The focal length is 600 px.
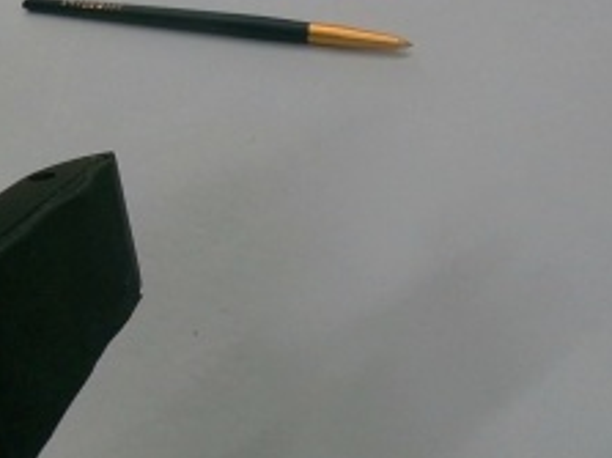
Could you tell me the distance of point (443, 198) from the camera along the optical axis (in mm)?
193

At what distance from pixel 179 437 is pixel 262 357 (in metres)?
0.03

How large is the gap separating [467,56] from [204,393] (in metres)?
0.16

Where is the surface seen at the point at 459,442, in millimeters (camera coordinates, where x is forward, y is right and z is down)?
(151, 40, 56)

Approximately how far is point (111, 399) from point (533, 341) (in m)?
0.12

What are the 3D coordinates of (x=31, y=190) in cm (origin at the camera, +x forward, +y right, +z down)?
(8.3, -3.6, -0.5)

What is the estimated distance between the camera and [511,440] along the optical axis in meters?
0.15

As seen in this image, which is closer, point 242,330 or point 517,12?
point 242,330

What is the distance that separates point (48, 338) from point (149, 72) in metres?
0.17

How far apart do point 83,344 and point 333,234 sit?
0.11 meters

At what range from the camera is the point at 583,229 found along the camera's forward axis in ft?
0.61

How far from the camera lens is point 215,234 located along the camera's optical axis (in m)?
0.19

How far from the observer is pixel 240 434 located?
15.4cm

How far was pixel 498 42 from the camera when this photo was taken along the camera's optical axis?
23.5cm

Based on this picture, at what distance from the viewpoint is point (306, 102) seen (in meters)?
0.22

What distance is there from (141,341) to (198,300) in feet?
0.06

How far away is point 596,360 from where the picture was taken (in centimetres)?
16.2

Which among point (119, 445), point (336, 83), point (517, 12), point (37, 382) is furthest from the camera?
point (517, 12)

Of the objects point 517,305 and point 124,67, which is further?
point 124,67

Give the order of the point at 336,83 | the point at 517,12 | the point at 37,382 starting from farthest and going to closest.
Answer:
the point at 517,12, the point at 336,83, the point at 37,382

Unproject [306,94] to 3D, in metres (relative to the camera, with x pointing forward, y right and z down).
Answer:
(0.219, 0.001, -0.049)

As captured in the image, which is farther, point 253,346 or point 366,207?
point 366,207

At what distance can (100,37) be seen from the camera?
0.23 metres
